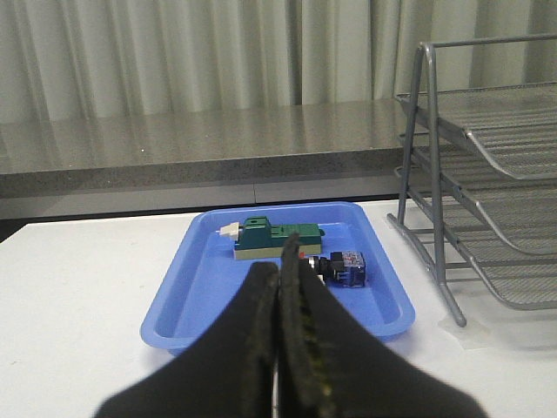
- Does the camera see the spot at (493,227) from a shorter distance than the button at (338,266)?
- yes
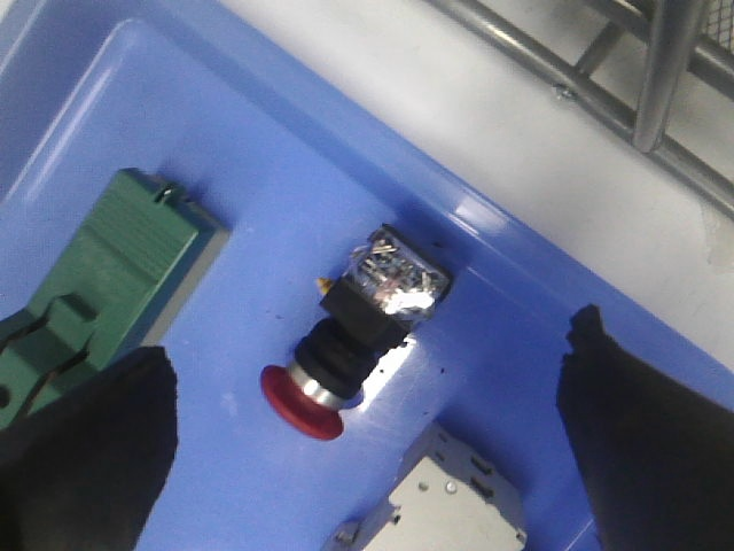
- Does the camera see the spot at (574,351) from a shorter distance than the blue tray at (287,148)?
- yes
